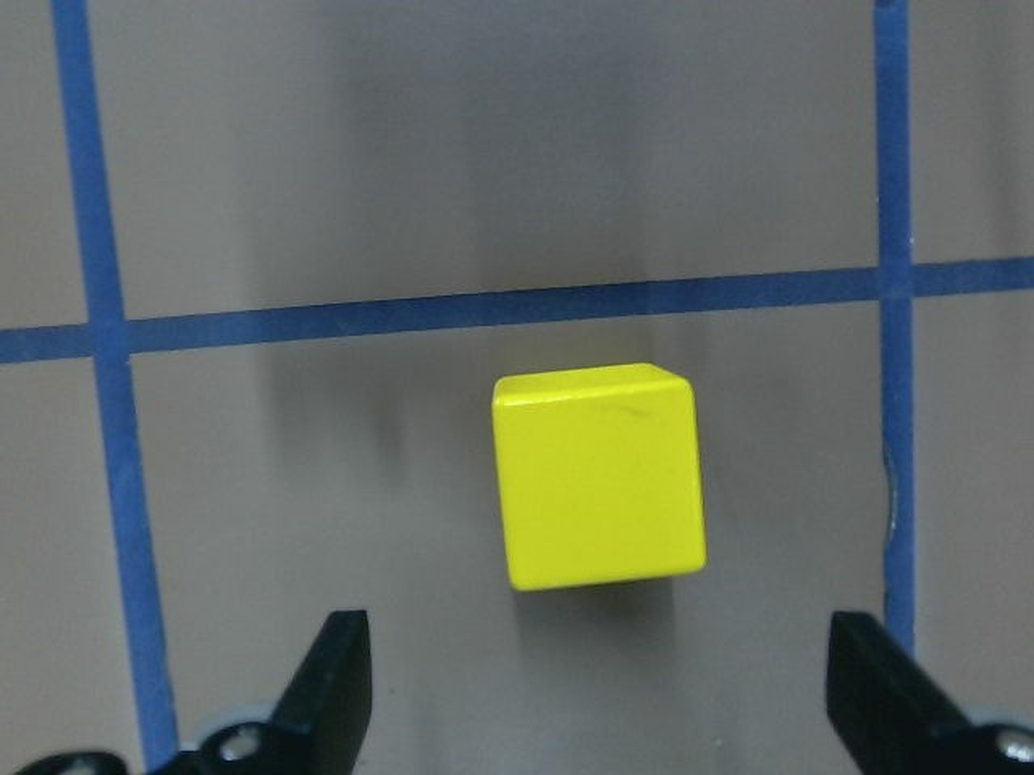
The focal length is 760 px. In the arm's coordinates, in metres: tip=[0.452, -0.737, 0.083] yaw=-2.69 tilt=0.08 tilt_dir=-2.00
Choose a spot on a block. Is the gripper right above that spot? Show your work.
Block: at (598, 459)
Where the gripper would land: (571, 523)
Offset right in the image ~ 0.007 m
Offset up in the image ~ 0.017 m
Image right, in the arm's axes = (cos(yaw), sin(yaw)) = (cos(-2.69), sin(-2.69)) = (-0.900, -0.436)
Image up, in the arm's axes = (-sin(yaw), cos(yaw)) = (0.436, -0.900)
Move = offset right * image right + offset up * image up = 0.007 * (-0.900, -0.436) + 0.017 * (0.436, -0.900) = (0.001, -0.018) m
Goal = tip + move = (0.452, -0.737) + (0.001, -0.018) = (0.453, -0.755) m
Length of the move = sqrt(0.001**2 + (-0.018)**2) = 0.018 m
Lined up (within 0.02 m)? 0.018 < 0.02, so yes
